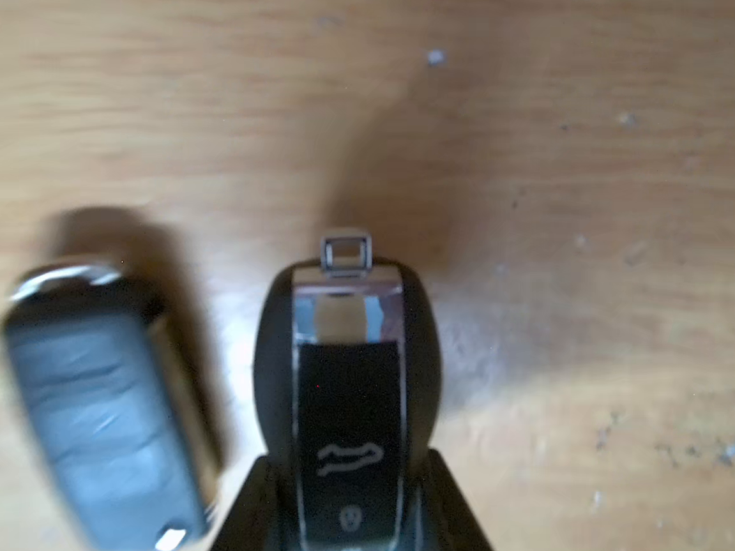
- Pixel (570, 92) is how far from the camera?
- 7.8 centimetres
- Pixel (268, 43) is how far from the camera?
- 7.2 centimetres
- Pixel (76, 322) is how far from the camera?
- 7.9 centimetres
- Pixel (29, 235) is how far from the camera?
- 8.5 centimetres
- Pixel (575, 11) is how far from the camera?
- 7.3 centimetres
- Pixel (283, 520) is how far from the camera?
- 7.8 centimetres
